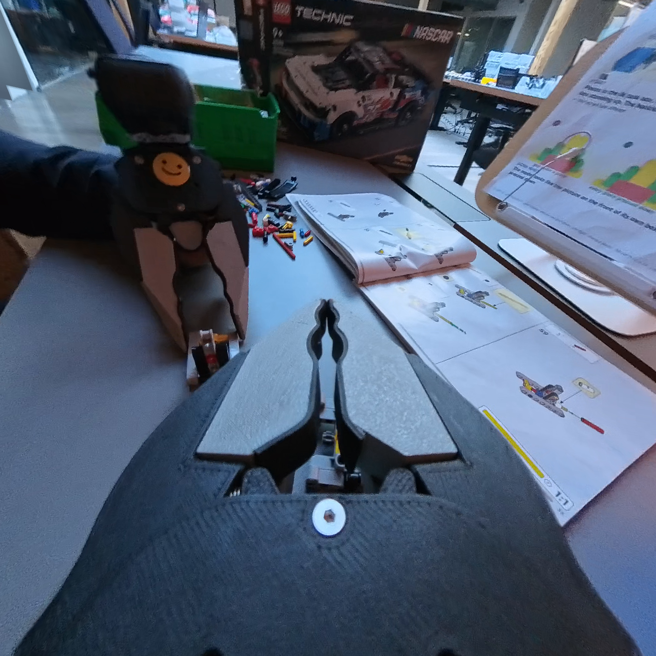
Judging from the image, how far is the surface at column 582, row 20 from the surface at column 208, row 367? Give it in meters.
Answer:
8.493 m
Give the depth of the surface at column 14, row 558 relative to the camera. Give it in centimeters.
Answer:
13.7 cm
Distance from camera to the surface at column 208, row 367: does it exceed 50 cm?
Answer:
no
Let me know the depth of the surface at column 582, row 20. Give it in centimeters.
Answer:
485.3 cm
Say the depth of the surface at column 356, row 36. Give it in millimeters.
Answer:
564 mm
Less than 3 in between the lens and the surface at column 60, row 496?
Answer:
no
